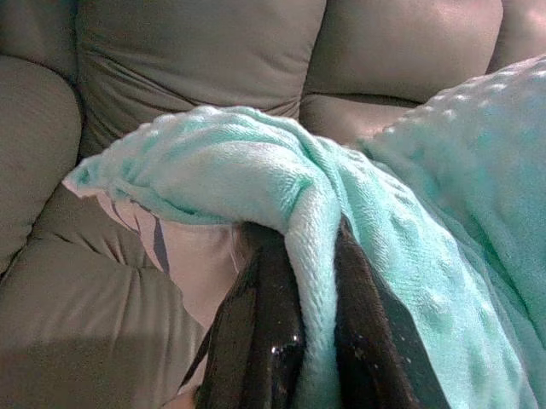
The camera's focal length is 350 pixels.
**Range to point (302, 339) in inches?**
About 2.3 inches.

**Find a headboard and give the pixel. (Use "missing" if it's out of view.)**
missing

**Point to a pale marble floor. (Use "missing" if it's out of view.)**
missing

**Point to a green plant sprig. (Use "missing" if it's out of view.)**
missing

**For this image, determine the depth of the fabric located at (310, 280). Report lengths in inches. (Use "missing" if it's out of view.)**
About 2.5 inches.

